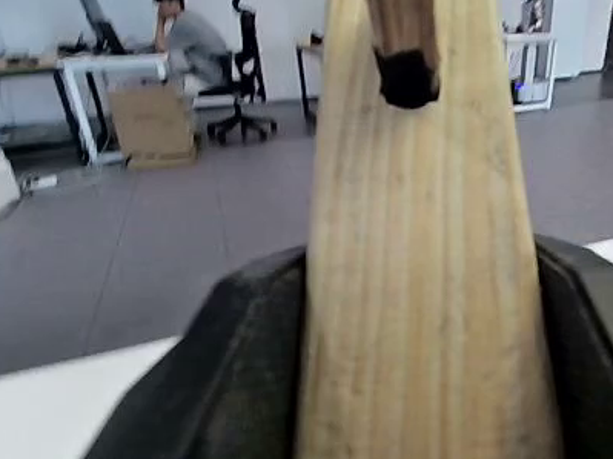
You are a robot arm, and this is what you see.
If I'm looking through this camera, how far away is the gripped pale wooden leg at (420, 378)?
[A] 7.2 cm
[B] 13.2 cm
A
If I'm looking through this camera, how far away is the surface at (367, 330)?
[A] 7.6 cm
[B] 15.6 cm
A
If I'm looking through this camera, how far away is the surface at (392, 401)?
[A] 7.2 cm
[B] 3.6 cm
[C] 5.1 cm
A
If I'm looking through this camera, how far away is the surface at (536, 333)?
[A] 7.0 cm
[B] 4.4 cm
A
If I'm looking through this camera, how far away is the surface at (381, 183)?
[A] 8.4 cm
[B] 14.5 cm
A
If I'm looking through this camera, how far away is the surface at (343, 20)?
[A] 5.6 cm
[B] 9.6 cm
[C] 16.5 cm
B
